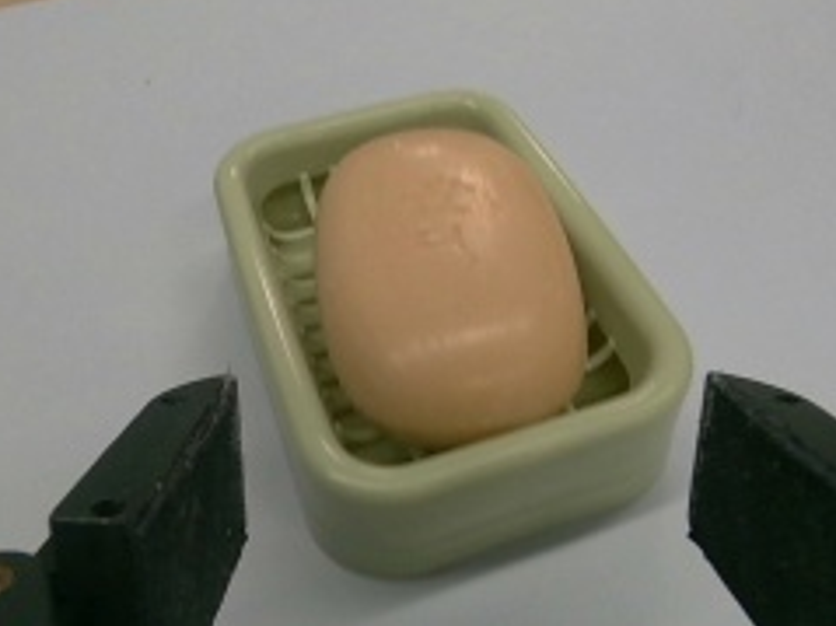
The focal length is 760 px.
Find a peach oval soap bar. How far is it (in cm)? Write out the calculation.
Position in the image: (445, 278)
Opposite edges: (323, 309), (573, 259)
Size in the image = sqrt((573 - 323)^2 + (309 - 259)^2) = 255 px
Physical size: about 5.5 cm
Depth = focal length * physical size / size in the image = 760 * 5.5 / 255 = 16.4 cm
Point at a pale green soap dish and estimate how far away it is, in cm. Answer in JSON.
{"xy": [411, 512], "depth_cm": 14.4}
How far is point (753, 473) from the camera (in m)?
0.085
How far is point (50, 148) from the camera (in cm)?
26.2
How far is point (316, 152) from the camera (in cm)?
20.8
